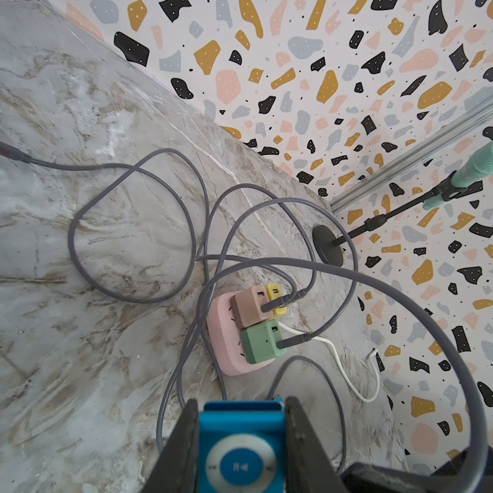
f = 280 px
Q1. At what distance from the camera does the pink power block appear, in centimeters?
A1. 33.5

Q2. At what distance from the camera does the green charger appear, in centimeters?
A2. 33.1

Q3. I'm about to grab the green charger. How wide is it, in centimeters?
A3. 4.8

